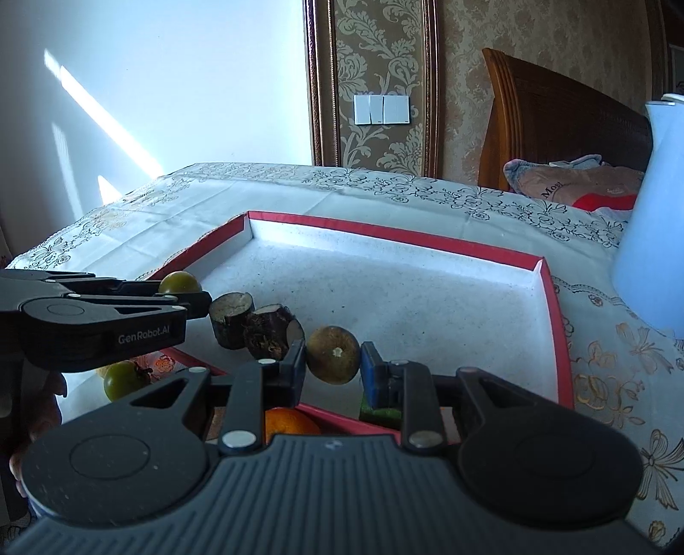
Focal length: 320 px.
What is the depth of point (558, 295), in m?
0.250
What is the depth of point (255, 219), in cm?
34.7
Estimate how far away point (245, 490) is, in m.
0.042
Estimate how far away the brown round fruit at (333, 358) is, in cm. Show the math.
True size ≈ 2.5 cm
Opposite edges: (333, 326), (333, 384)
Apparent size = 384 - 326 = 58 px
Depth = focal length × true size / apparent size = 320 × 2.5 / 58 = 13.8 cm
